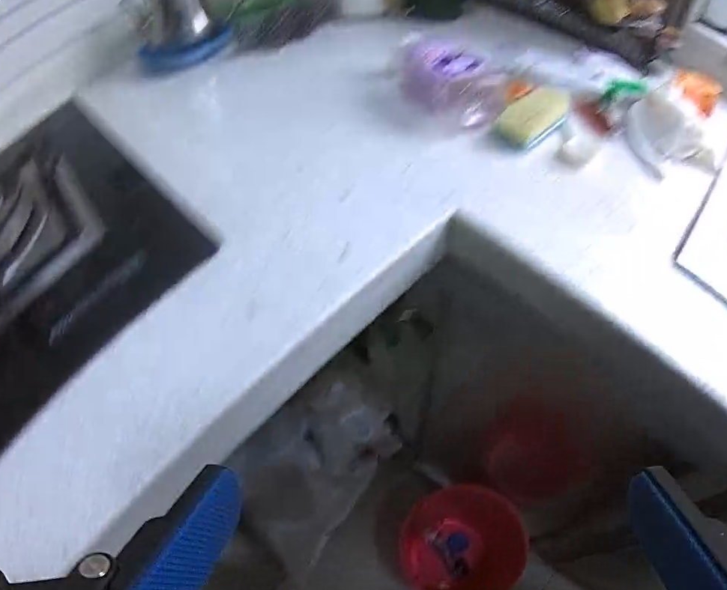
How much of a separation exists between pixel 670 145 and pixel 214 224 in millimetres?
437

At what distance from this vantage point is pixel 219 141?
1.317 feet

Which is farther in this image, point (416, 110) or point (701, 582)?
point (416, 110)

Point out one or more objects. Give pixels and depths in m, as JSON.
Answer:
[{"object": "red bucket", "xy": [463, 546], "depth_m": 0.851}]

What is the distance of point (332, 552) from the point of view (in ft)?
2.946

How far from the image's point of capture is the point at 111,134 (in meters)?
0.430

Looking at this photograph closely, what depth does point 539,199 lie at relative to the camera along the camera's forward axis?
34.3 centimetres

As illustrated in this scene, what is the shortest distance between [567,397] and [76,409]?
1.393 feet

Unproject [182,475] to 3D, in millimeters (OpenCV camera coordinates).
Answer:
(-112, 105, 247)

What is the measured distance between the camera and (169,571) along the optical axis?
0.074 m

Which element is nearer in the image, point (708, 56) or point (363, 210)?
point (363, 210)

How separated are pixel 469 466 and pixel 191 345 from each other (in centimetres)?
61.2

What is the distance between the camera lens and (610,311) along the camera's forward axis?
0.281 metres

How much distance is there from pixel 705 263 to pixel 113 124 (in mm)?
607

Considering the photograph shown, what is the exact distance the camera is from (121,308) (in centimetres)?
29.0

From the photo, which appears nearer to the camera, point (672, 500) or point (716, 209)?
point (672, 500)

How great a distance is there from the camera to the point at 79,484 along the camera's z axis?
222 mm

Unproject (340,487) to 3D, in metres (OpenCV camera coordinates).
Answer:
(-0.052, 0.371, 0.836)
